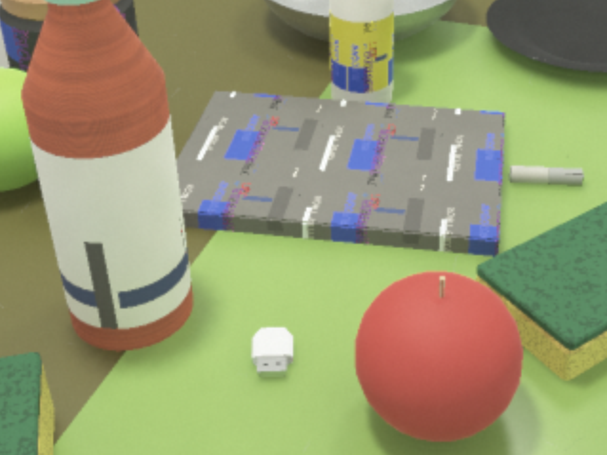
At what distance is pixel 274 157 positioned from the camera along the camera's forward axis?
0.60 m

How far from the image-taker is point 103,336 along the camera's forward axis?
48.4cm

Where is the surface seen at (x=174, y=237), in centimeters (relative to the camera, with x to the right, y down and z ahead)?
(-6.3, 0.4, 46.9)

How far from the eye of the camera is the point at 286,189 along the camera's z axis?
0.57m

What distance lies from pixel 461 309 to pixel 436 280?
2.0 centimetres

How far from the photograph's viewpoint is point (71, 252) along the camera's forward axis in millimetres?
456

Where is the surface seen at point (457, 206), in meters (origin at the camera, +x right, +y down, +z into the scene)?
(0.090, -0.012, 0.552)

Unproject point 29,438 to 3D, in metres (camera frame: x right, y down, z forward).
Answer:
(-0.110, 0.084, 0.398)

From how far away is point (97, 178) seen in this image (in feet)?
1.39

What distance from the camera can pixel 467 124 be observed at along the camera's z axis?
2.041 ft

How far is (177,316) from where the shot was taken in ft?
1.62

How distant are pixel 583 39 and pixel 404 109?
0.618ft

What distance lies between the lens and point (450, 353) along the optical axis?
394 millimetres

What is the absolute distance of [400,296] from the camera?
0.41 m

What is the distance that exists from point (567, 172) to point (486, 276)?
0.13 m
